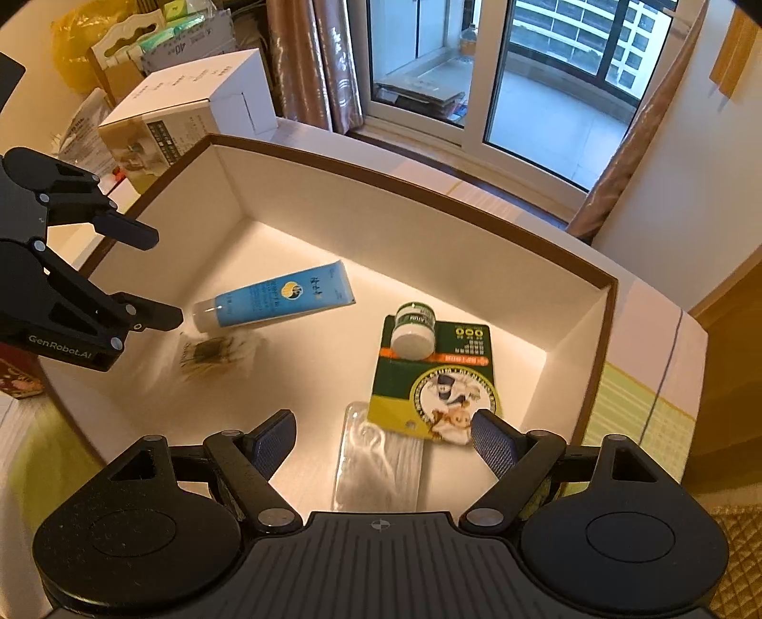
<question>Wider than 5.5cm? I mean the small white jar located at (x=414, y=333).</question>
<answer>no</answer>
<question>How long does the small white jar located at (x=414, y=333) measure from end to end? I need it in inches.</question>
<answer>1.7in</answer>
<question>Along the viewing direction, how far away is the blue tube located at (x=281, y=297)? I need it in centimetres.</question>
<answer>29.4cm</answer>
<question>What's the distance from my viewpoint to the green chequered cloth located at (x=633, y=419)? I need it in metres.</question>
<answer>0.248m</answer>
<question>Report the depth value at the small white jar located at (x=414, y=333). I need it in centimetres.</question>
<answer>24.7cm</answer>
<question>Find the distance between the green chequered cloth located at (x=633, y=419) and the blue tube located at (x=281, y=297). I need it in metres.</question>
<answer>0.330m</answer>
